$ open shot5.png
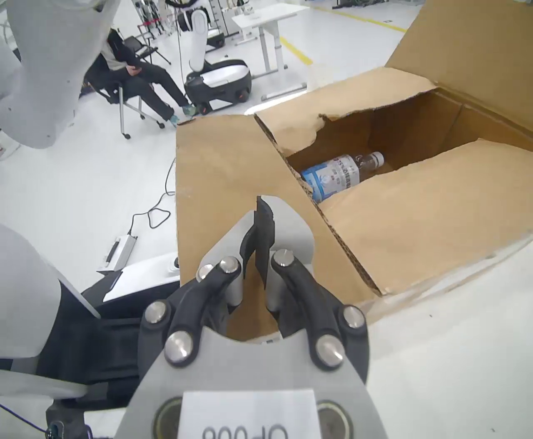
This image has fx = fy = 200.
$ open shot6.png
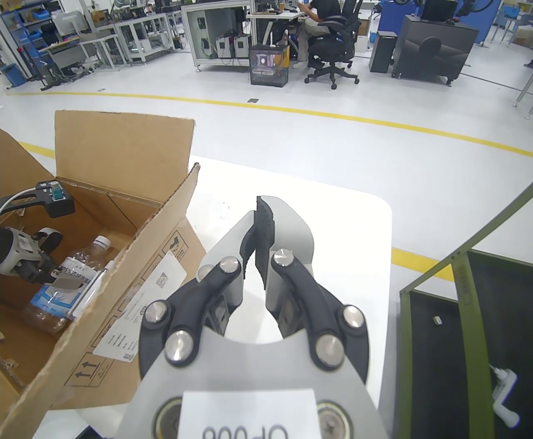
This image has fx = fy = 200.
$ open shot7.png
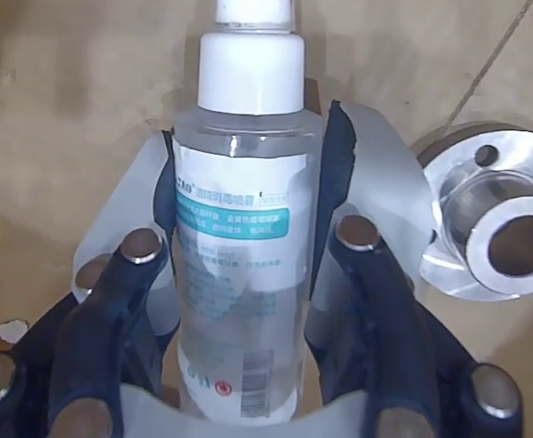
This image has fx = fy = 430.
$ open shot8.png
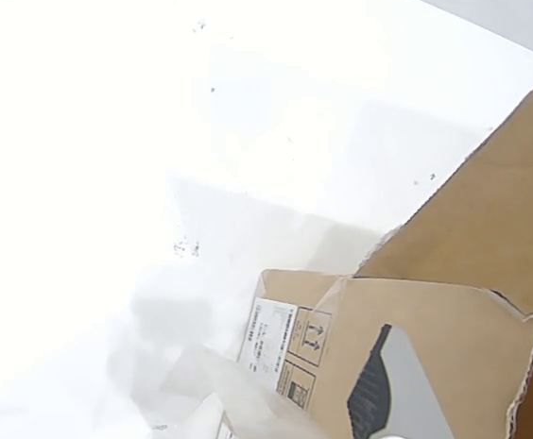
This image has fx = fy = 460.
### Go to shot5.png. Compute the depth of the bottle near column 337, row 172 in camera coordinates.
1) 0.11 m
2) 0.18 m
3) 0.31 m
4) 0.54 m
3

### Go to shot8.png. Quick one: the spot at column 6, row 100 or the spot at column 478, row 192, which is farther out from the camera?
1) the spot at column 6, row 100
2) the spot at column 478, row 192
1

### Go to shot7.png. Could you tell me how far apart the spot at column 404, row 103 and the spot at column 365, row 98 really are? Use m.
0.01 m

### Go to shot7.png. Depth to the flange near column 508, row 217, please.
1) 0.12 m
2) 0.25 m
1

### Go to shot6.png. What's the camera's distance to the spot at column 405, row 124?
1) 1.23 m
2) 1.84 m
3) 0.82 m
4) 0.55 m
2

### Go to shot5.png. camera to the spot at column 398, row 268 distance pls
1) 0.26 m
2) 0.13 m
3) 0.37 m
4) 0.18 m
2

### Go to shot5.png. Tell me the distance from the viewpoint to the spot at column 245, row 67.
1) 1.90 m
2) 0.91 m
1

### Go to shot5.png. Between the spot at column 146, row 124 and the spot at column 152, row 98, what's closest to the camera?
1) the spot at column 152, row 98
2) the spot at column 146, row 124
1

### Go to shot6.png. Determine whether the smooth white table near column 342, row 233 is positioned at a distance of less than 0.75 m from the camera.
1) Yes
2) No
1

